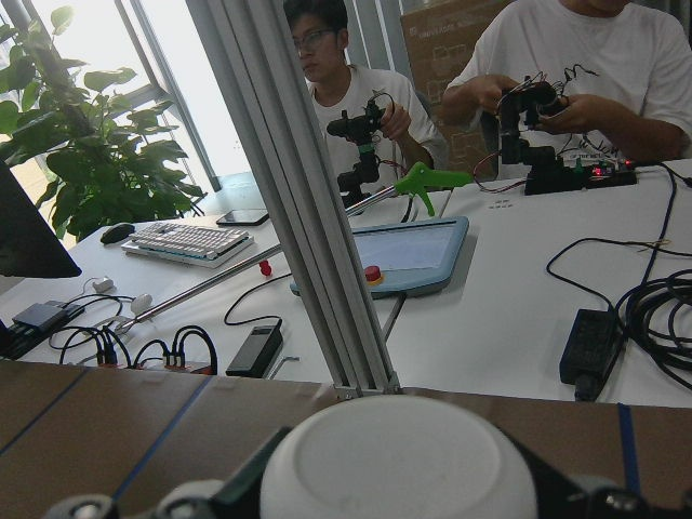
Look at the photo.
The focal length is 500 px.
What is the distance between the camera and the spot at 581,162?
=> 1004 millimeters.
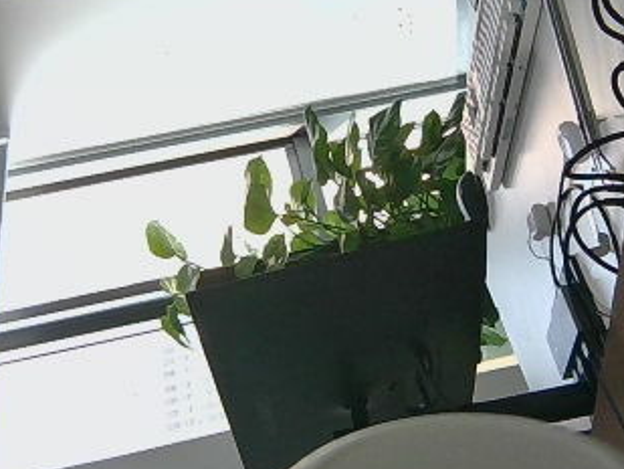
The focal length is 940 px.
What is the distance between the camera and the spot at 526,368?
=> 1510 millimeters.
